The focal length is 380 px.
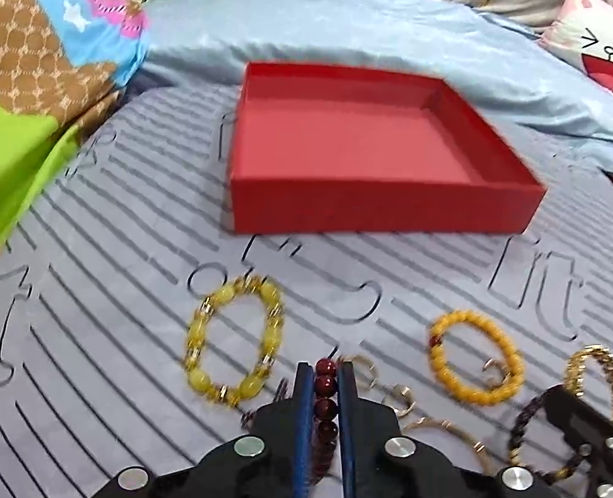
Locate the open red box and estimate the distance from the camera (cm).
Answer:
[368,152], 36.0 cm

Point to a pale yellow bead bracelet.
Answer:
(232,349)

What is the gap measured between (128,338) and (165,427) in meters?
0.06

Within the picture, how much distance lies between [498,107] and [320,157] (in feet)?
1.33

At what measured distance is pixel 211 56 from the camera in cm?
50.1

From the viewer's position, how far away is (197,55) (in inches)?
19.59

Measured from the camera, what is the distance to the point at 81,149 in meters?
0.35

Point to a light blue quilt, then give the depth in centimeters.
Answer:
[386, 22], 70.3 centimeters

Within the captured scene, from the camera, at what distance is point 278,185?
236 millimetres

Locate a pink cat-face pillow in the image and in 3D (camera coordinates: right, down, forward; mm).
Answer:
(608, 53), at (945, -652, 799)

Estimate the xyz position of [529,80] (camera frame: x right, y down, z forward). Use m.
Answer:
(0.417, -0.330, 0.582)

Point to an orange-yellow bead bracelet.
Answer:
(476,365)

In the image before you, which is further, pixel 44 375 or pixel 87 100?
pixel 87 100

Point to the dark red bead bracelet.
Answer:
[326,408]

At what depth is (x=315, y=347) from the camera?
21.0cm

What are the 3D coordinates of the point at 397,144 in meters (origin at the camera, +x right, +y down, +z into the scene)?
(0.093, -0.109, 0.376)

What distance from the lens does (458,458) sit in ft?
0.54

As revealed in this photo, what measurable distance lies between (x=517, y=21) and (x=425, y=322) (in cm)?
137.1

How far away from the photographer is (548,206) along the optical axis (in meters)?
0.33

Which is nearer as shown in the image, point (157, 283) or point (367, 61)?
point (157, 283)

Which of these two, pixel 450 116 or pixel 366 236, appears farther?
pixel 450 116

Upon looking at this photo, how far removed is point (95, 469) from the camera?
0.15 meters

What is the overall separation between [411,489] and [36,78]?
52.4cm
